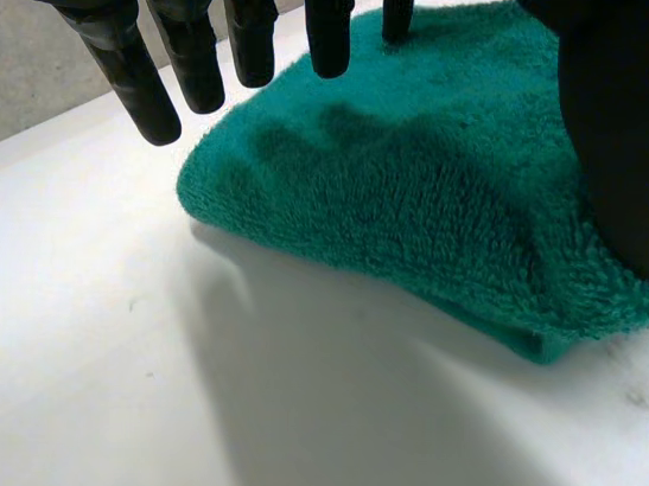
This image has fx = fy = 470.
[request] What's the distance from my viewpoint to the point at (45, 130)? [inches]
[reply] About 21.9 inches.
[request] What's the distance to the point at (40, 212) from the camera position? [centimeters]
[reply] About 34.9 centimeters.
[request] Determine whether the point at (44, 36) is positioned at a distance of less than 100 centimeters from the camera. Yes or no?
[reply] Yes.
